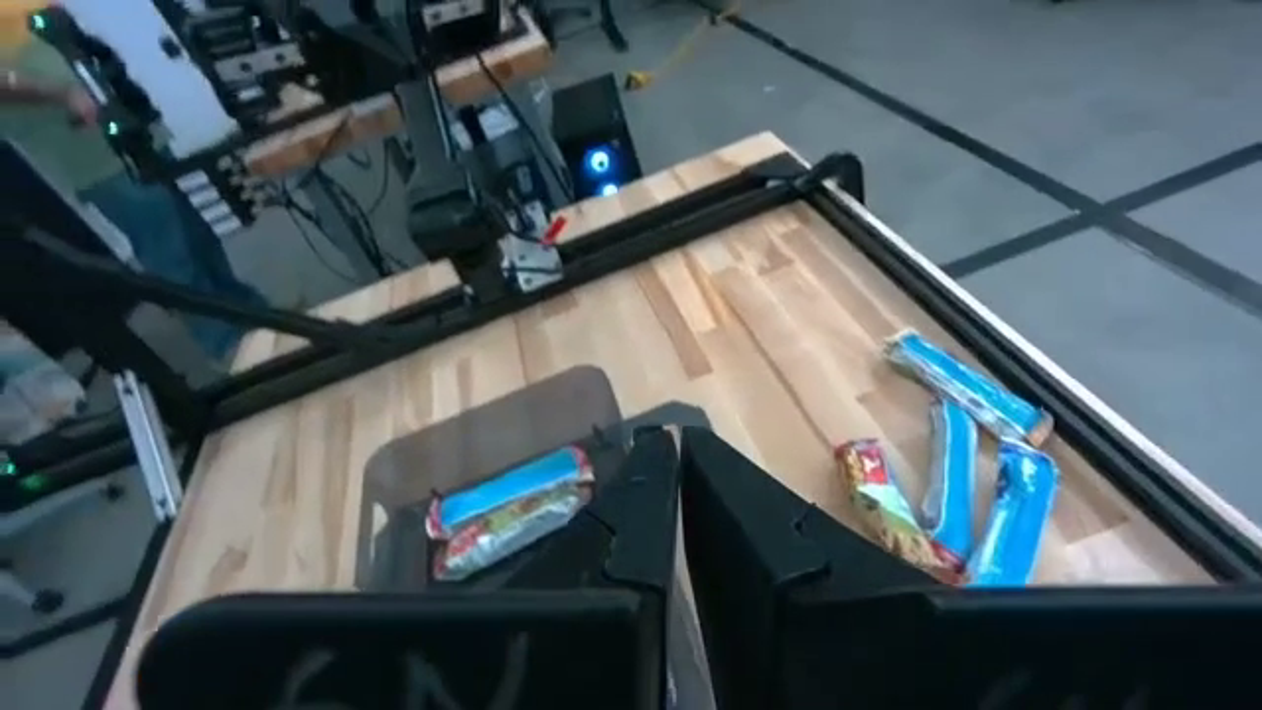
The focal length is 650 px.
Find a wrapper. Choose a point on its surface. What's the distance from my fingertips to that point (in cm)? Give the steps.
Where the fingertips would meet: at (690, 460), depth ≈ 10.9 cm
Wrapper: at (1014, 421), depth ≈ 43.0 cm
Forward = object depth - fingertip depth = 43.0 - 10.9 = 32.1 cm
Right of the fingertips ≈ 25.0 cm
Down from the fingertips ≈ 2.9 cm
Distance = √(forward² + right² + down²) = √(32.1² + 25.0² + 2.9²) = 40.8 cm
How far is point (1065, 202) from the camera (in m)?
1.858
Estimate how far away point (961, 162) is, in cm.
214.8
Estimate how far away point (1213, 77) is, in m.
2.103
